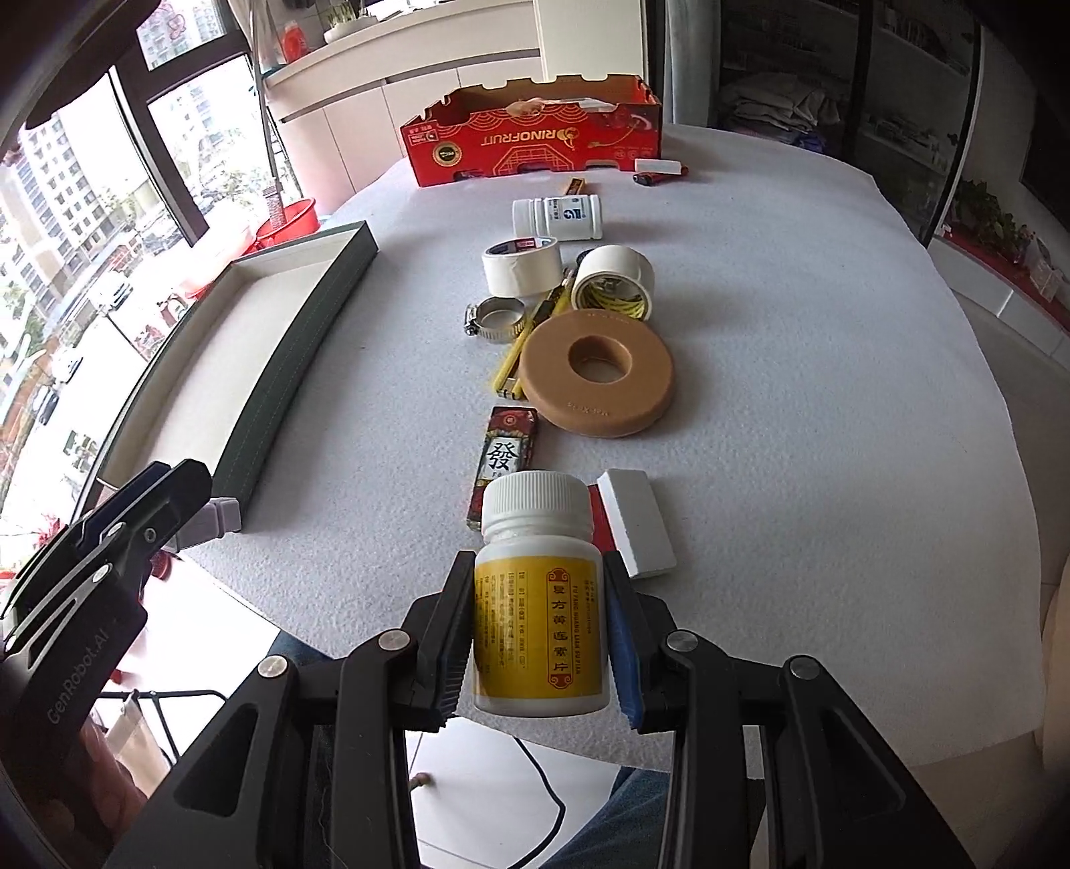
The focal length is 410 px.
From where the picture was taken, the small red box at column 570, row 121 is about 32.6 centimetres away.
The white bottle at column 540, row 601 has a depth from the camera of 8.9 centimetres.
In reality, the white bottle at column 540, row 601 is 3.1 centimetres wide.
The actual distance between the white bottle at column 540, row 601 and the small red box at column 570, row 121 is close to 45.3 centimetres.
